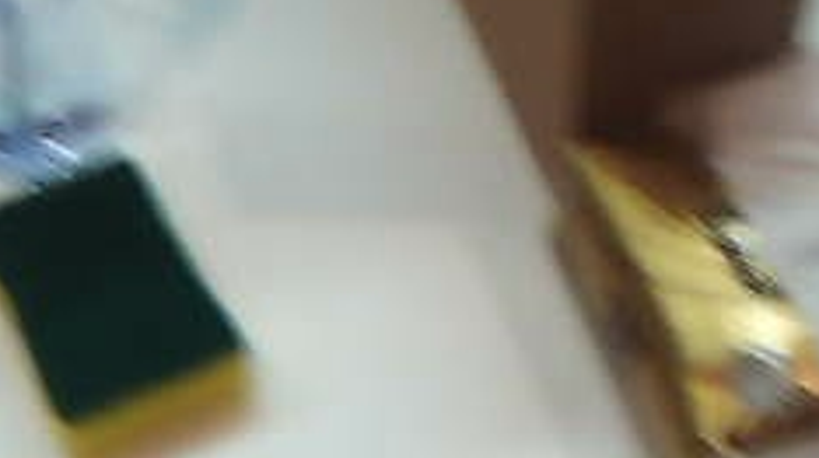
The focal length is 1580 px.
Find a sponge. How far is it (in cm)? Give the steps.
Pixel: (141, 354)
Endpoints: (27, 345), (190, 265)
Apparent span = √((190 − 27)² + (345 − 265)²) = 182 px
Real span ≈ 6.3 cm
Depth = focal length × real span ÷ apparent span = 1580 × 6.3 ÷ 182 = 54.7 cm
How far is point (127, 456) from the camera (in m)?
0.557
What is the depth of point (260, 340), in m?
0.590
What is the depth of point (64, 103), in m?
0.621
